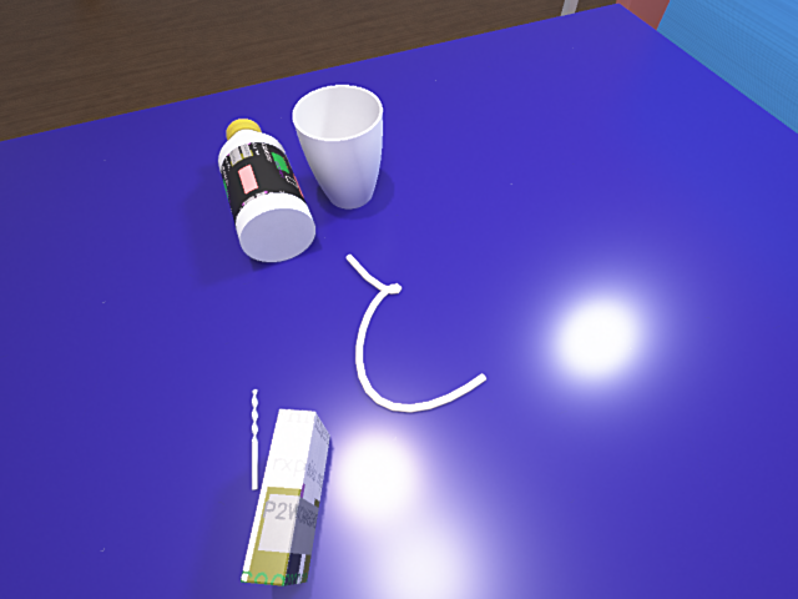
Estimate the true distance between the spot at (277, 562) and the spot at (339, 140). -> 9.7 in.
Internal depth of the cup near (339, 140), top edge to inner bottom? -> 3.0 in.
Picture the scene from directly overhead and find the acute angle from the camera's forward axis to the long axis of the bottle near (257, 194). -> 20 deg.
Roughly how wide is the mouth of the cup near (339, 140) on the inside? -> 2.4 in.
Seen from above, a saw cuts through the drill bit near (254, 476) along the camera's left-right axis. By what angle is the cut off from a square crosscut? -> 8 deg.
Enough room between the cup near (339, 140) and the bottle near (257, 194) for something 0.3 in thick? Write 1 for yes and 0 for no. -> 1
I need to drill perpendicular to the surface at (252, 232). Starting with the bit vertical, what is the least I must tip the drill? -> 90 deg.
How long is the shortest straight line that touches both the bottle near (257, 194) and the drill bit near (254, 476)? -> 4.0 in.
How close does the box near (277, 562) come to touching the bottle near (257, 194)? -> 5.3 in.
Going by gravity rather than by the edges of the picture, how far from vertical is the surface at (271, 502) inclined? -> 90 deg.
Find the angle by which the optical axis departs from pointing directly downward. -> 32 deg.
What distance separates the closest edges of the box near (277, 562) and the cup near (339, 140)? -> 7.0 in.
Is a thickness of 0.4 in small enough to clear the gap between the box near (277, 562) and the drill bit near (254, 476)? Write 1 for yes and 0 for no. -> 1
